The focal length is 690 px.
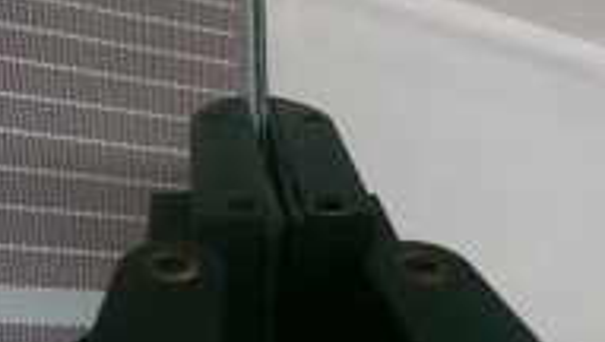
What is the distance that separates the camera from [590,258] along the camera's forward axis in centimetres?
22.4

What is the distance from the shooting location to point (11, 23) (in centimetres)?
22.4

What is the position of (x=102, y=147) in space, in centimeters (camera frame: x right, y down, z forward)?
(-6.9, -0.8, 23.1)

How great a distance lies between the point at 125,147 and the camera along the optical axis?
0.236m

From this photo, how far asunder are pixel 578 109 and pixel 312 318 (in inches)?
7.27

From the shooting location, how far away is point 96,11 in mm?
242

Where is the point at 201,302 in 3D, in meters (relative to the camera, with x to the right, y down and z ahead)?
(-0.010, 0.013, 0.068)

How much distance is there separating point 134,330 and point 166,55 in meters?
0.202

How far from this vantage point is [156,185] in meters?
0.238

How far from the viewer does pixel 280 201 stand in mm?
91

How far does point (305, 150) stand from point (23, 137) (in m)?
0.155

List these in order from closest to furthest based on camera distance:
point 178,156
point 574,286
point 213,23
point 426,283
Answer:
point 426,283 < point 574,286 < point 178,156 < point 213,23

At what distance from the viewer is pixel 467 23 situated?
22.7cm

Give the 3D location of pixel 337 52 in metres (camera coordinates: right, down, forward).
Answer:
(0.009, -0.034, 0.198)

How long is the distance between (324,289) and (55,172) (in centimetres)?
16.2

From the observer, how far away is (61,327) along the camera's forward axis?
0.211 meters

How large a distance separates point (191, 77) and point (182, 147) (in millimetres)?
28

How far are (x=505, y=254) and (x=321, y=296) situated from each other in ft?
0.444

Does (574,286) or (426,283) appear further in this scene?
(574,286)

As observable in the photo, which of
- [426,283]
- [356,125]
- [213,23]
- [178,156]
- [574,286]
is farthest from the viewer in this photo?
[213,23]

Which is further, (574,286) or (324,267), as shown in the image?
(574,286)

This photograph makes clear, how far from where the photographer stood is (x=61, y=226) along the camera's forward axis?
218 millimetres

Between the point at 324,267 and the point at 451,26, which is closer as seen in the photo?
the point at 324,267
